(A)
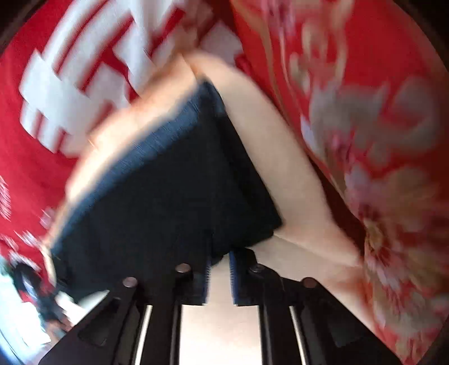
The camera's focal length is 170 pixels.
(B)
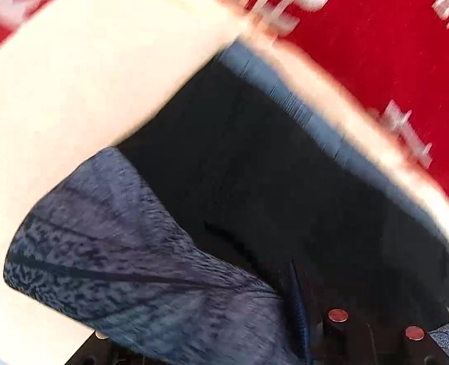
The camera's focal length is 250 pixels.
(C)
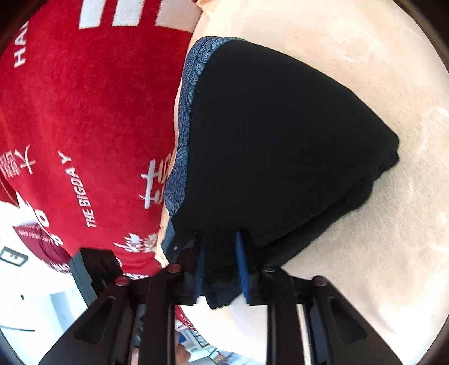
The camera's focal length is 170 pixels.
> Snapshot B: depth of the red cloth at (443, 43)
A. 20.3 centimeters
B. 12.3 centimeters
A. 20.3 centimeters
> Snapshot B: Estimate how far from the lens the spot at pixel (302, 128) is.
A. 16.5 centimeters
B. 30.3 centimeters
B. 30.3 centimeters
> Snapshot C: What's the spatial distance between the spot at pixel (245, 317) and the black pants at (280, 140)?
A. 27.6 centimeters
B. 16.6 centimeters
A. 27.6 centimeters
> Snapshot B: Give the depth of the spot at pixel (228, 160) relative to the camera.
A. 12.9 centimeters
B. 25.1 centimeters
B. 25.1 centimeters
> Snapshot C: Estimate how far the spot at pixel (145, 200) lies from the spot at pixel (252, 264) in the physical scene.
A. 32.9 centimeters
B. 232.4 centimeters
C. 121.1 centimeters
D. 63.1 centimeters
A. 32.9 centimeters
